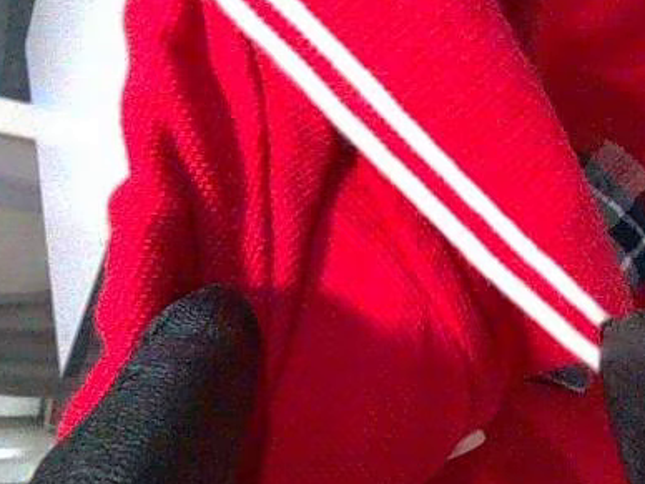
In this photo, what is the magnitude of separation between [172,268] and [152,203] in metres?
0.01

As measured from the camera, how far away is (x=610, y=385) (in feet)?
0.30

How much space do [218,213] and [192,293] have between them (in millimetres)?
16

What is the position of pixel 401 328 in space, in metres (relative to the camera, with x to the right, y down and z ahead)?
(0.013, 0.015, 0.113)

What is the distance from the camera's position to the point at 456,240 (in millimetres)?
103

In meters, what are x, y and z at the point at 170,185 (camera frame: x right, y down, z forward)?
(-0.023, -0.008, 0.104)

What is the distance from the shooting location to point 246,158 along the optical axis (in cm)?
11.1

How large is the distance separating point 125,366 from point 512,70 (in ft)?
0.22

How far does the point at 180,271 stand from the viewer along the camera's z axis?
0.10 meters

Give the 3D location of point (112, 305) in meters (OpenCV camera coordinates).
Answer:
(-0.031, 0.010, 0.102)

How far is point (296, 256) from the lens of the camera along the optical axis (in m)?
0.11

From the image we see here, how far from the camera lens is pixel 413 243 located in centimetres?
11.4

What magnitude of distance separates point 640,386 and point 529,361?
0.04 meters

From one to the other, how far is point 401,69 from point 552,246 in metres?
0.04

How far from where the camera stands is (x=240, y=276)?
0.11 meters

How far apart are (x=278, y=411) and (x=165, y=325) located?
0.03 metres

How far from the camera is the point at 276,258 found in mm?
110

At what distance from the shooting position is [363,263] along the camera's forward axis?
0.381 ft
